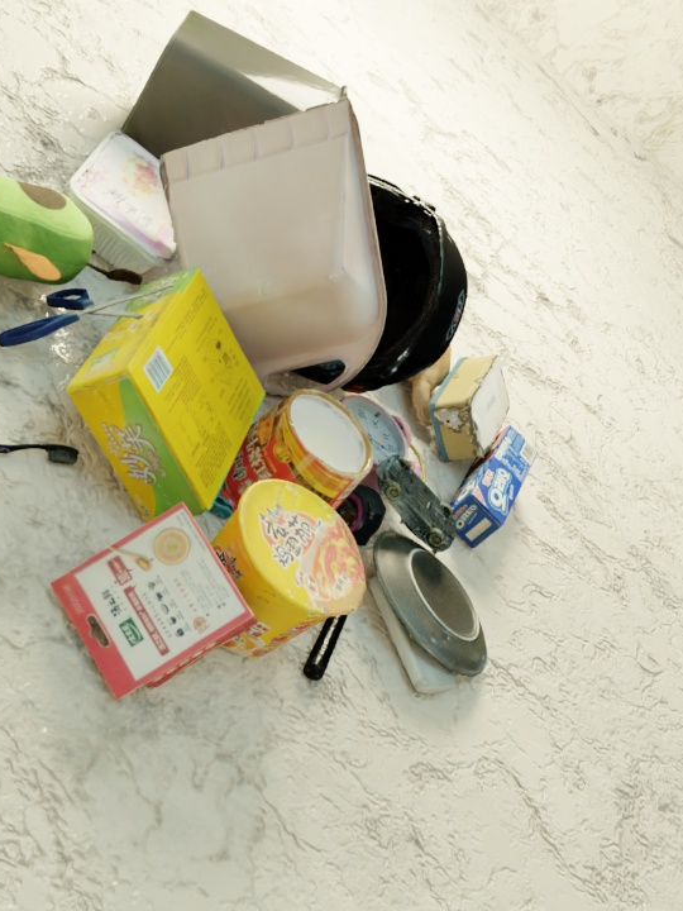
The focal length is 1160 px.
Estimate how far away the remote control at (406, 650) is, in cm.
118.8
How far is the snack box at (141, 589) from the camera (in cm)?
94.7
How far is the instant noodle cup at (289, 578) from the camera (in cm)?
103.2
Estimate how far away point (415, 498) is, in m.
1.227
